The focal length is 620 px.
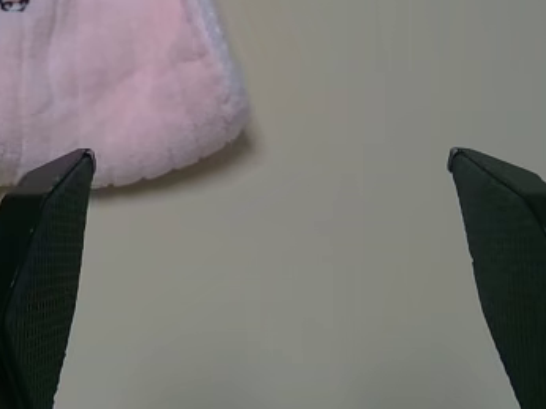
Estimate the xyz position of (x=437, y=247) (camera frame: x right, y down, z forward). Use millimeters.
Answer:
(71, 18, 280)

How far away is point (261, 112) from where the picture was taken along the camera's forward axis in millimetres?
285

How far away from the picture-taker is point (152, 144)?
0.252 m

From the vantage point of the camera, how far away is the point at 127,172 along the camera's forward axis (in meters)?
0.252

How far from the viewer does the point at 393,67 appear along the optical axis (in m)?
0.301

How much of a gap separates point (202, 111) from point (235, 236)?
5.5 cm

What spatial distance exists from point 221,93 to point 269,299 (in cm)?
8.7

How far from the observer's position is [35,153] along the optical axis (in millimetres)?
236

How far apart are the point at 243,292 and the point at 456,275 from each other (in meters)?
0.092

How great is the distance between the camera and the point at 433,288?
27.5 centimetres

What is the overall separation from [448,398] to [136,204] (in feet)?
0.488

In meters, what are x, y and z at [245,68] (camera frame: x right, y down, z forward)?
(-0.013, -0.064, 0.290)

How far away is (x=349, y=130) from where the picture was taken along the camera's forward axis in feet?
0.948

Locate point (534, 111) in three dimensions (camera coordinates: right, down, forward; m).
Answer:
(0.124, -0.045, 0.304)

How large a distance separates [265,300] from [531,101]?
0.161 m

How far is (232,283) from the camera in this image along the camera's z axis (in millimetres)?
262

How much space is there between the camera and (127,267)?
25.5 cm

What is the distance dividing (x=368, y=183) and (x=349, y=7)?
93 mm
